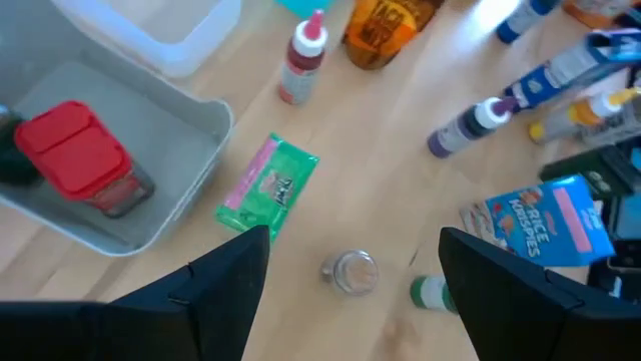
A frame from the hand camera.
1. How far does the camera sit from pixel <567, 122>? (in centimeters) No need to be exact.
I'd say 40 centimeters.
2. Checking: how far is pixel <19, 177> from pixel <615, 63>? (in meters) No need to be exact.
Straight line: 0.57 meters.
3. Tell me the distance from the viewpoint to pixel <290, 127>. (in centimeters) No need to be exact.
36 centimeters from the camera.
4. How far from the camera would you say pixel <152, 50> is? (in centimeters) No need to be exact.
About 31 centimeters from the camera.
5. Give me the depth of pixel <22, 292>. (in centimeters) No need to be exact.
It's 26 centimeters away.
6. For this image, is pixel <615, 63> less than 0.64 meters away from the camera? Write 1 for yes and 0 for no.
1
